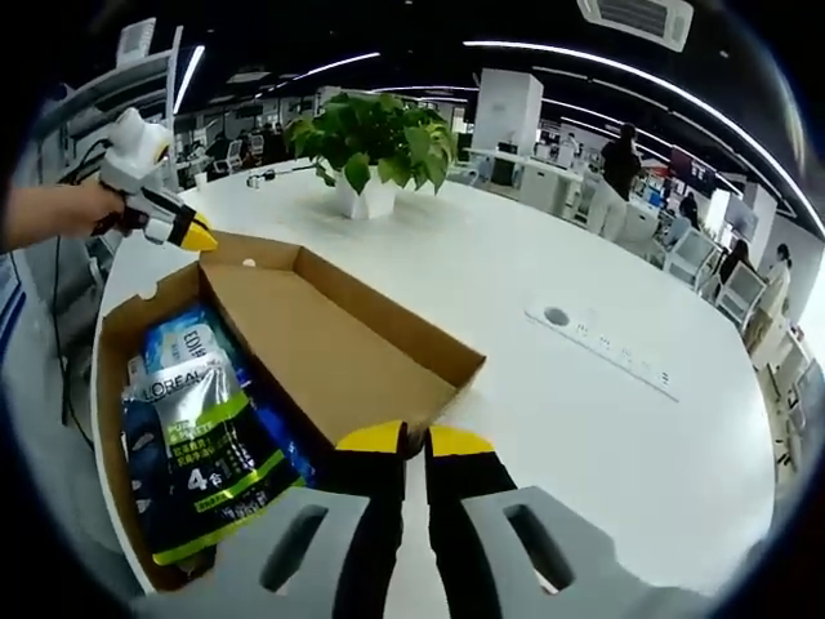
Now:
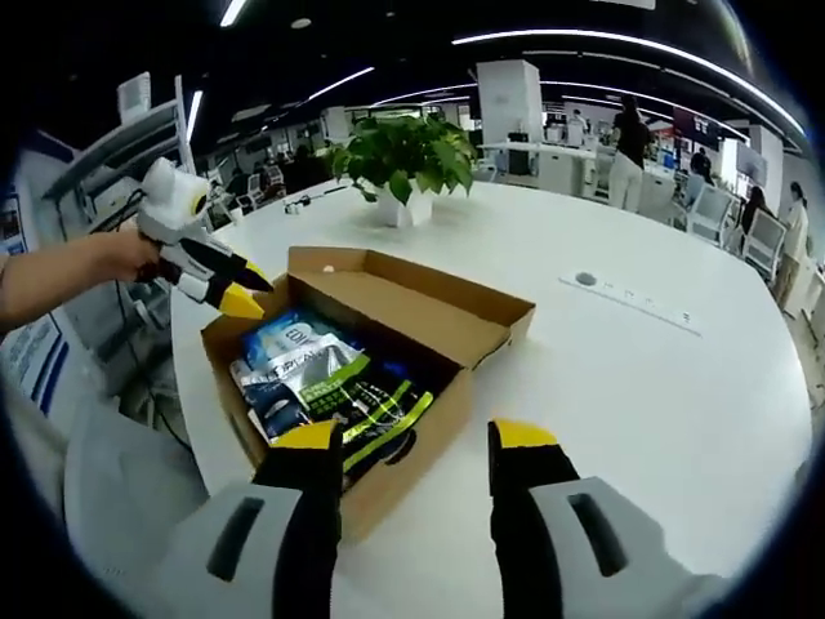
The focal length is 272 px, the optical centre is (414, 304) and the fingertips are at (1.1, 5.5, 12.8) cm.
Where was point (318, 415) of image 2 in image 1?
[179, 467]
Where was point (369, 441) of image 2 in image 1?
[221, 523]
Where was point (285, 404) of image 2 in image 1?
[151, 439]
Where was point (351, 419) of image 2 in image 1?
[209, 484]
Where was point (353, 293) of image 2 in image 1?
[254, 306]
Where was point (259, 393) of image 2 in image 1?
[131, 416]
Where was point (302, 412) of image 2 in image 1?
[164, 457]
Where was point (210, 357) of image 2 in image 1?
[102, 355]
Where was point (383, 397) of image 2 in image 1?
[249, 465]
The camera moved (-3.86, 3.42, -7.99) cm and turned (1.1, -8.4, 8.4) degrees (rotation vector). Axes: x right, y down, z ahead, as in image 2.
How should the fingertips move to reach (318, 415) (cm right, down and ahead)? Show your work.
Same point in image 1: (179, 467)
Lens distortion: too large to triangulate
Depth by eye ≈ 19.2 cm
Right of the camera ≈ -7.5 cm
Down from the camera ≈ 8.7 cm
Offset = (right, down, depth) - fingertips = (-7.5, 8.7, 19.2) - (1.1, 5.5, 12.8) = (-8.6, 3.2, 6.4) cm
Would closing now pinch that exact spot? no
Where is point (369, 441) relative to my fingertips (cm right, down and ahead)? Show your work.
Same point in image 1: (221, 523)
Lens distortion: too large to triangulate
Depth by eye ≈ 16.9 cm
Right of the camera ≈ -3.1 cm
Down from the camera ≈ 9.4 cm
Offset = (right, down, depth) - fingertips = (-3.1, 9.4, 16.9) - (1.1, 5.5, 12.8) = (-4.2, 3.9, 4.1) cm
Would closing now pinch that exact spot? no
